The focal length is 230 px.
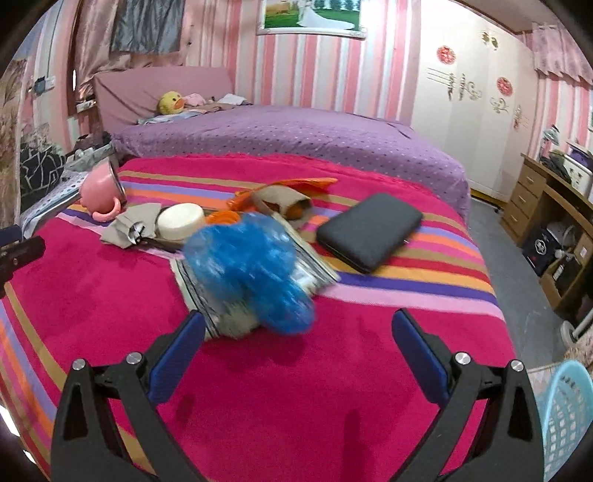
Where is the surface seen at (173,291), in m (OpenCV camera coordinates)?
(-0.109, 0.042, 0.177)

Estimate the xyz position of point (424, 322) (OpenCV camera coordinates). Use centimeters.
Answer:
(10.8, 6.8, 16.6)

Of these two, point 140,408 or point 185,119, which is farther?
point 185,119

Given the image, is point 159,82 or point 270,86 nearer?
point 159,82

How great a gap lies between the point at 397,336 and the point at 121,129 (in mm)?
1877

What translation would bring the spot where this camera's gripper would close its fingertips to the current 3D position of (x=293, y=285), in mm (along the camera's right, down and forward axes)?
(-4, -8, 22)

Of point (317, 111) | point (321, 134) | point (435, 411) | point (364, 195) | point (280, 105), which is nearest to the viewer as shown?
point (435, 411)

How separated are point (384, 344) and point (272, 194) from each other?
0.190 m

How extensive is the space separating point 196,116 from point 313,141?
1102 mm

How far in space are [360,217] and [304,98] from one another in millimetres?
2783

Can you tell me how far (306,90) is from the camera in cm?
234.5

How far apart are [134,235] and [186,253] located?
11.1 centimetres

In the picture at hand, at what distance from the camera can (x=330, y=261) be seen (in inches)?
8.80

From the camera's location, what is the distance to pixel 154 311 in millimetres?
158

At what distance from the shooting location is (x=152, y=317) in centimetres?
15.3

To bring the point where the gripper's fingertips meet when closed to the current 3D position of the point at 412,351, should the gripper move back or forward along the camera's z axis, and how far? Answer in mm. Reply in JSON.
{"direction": "back", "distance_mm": 47}

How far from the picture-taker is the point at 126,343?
5.06 inches

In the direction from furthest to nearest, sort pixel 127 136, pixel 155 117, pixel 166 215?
pixel 155 117
pixel 127 136
pixel 166 215

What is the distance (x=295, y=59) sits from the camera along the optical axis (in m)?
2.112

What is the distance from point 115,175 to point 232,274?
295 millimetres

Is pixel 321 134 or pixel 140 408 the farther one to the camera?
pixel 321 134

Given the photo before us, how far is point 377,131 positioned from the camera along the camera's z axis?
113.5 centimetres

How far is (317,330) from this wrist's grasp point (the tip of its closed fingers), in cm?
4.5

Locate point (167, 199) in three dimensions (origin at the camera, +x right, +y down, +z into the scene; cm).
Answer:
(-19.5, -6.6, 30.0)

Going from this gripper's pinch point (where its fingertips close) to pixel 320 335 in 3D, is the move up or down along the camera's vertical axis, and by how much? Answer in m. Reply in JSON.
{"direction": "down", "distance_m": 0.031}

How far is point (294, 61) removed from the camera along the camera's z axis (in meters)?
2.128

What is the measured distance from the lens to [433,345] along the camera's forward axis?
0.239 feet
